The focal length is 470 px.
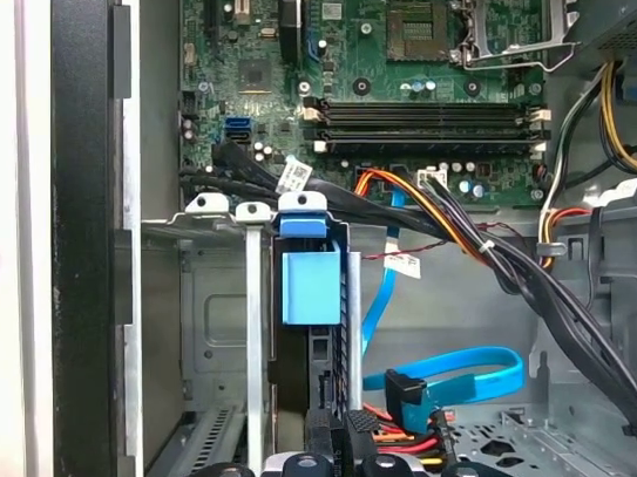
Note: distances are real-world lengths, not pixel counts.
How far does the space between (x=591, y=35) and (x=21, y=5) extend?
378 millimetres

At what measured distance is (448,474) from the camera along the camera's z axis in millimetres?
106

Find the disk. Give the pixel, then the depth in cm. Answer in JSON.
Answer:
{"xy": [329, 347], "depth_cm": 17.2}

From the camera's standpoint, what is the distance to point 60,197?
0.15m

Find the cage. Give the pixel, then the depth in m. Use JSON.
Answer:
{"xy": [217, 318], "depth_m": 0.318}

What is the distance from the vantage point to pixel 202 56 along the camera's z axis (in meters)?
0.31

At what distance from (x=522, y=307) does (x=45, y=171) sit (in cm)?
35.1

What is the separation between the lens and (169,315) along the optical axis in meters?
0.28

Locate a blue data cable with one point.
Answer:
[453,376]

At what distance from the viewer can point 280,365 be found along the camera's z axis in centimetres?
17.0

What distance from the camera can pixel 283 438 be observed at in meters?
0.17

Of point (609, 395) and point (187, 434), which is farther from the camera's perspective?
point (187, 434)

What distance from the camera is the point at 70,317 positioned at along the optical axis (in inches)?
5.77

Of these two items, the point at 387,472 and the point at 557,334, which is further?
the point at 557,334

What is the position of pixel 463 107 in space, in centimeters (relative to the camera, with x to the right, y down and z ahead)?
(9.6, -8.7, 31.1)

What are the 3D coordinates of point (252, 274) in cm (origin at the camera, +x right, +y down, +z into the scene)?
(-2.4, 1.3, 17.0)

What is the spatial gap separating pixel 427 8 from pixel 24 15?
281mm

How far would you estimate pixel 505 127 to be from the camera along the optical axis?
312 millimetres

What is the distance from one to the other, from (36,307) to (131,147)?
8.80 inches

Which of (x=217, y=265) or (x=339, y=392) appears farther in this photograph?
(x=217, y=265)
